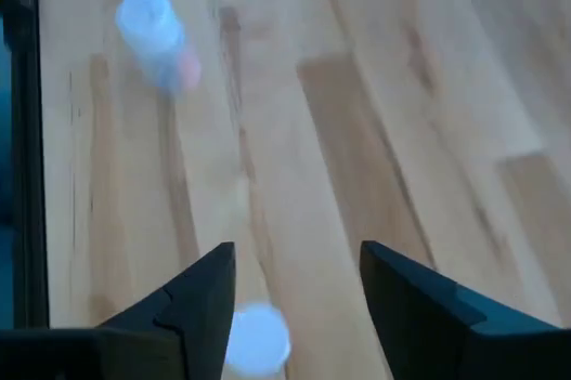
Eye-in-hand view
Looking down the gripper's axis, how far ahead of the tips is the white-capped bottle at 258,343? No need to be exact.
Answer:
The white-capped bottle at 258,343: 6 cm.
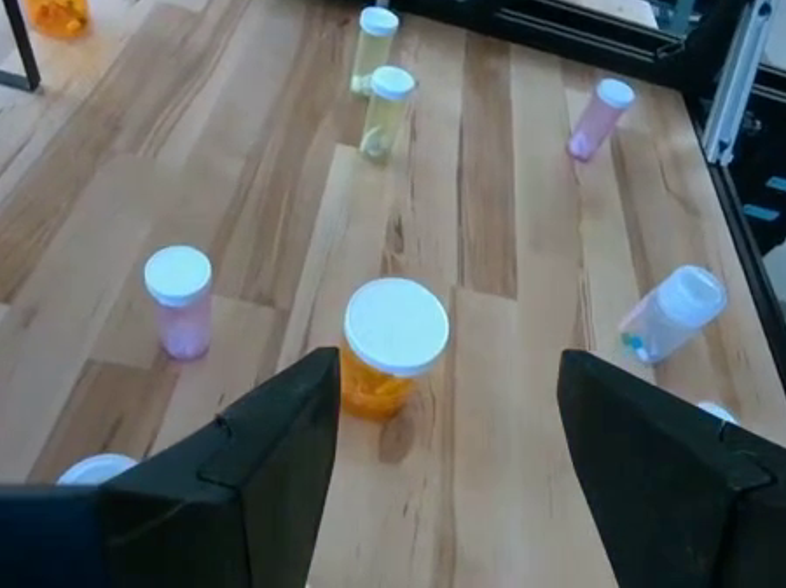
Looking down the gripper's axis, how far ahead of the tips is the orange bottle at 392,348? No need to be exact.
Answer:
The orange bottle at 392,348: 11 cm.
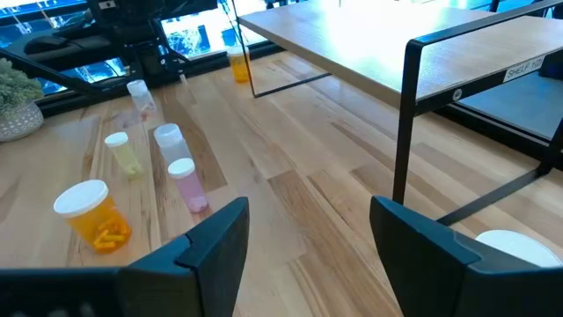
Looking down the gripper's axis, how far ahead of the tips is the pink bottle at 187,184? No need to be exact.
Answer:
The pink bottle at 187,184: 17 cm.
